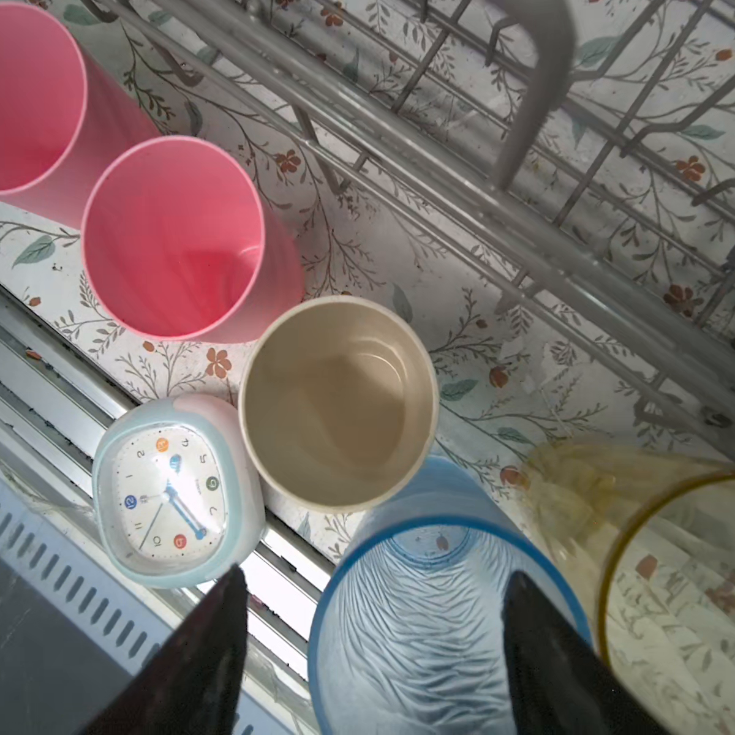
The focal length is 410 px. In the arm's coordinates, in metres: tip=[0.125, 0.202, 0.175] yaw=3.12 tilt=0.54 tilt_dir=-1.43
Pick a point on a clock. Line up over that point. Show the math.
Clock: pixel (174, 478)
Spot straight below the gripper: (379, 550)
Gap right in the picture ≈ -0.130 m
Gap up in the picture ≈ -0.006 m (as if seen from straight overhead; perspective puts the point's pixel above the landing spot)
Picture right, in the arm's axes = (cos(yaw), sin(yaw)) = (cos(3.12), sin(3.12)) = (-1.000, 0.022)
Picture up, in the arm's axes = (-sin(yaw), cos(yaw)) = (-0.022, -1.000)
Move = gap right × picture right + gap up × picture up = -0.130 × (-1.000, 0.022) + (-0.006) × (-0.022, -1.000) = (0.130, 0.003) m
New position = tip + move = (0.125, 0.202) + (0.130, 0.003) = (0.255, 0.205) m
Distance to move = √(0.130² + 0.003²) = 0.130 m
Already lined up (within 0.02 m)? 0.130 ≥ 0.02, so no
